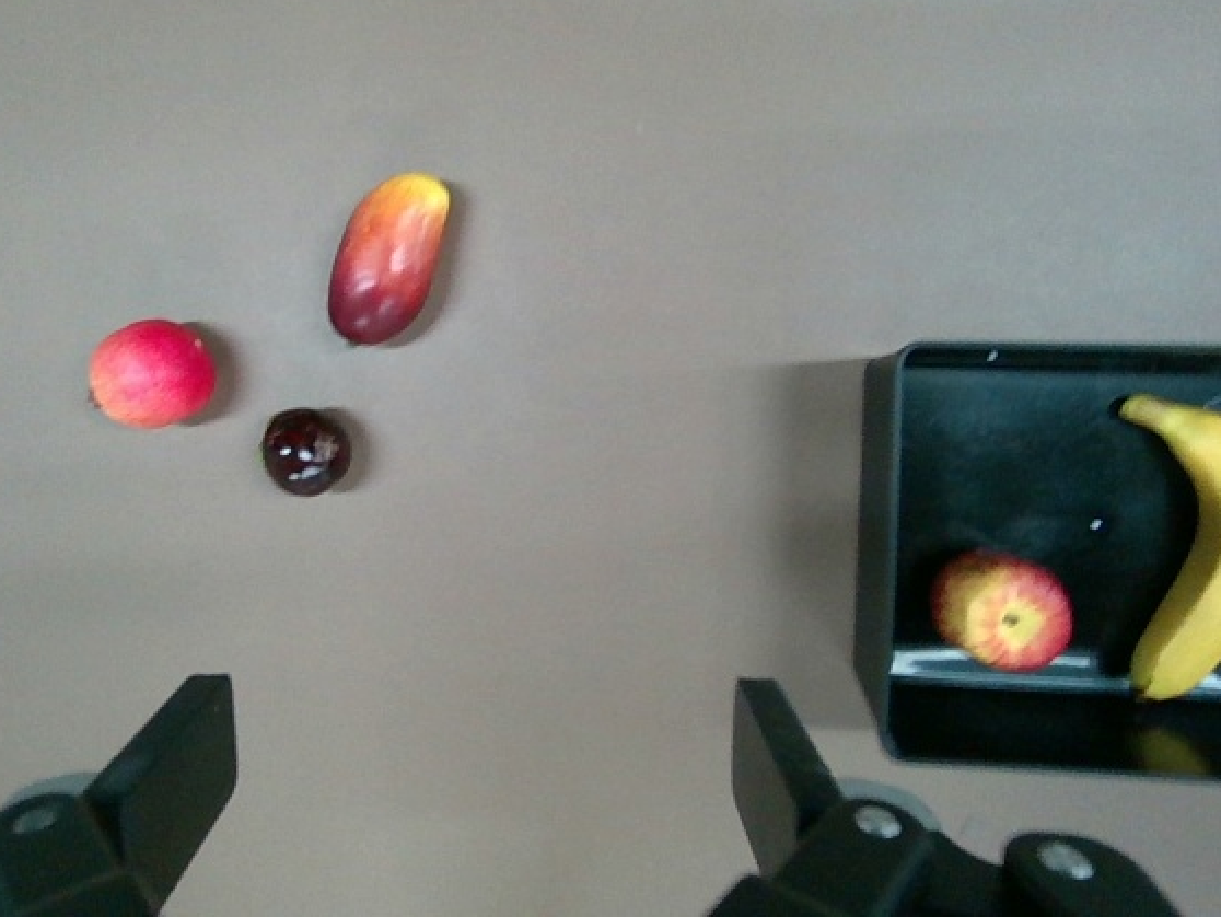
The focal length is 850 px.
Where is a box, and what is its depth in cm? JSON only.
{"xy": [878, 524], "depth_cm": 50.8}
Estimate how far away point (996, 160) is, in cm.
54.9
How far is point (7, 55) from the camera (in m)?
0.63
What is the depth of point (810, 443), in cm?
57.4
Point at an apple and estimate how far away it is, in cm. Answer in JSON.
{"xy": [1003, 611], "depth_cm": 50.1}
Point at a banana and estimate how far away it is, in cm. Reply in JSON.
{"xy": [1195, 567], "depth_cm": 52.7}
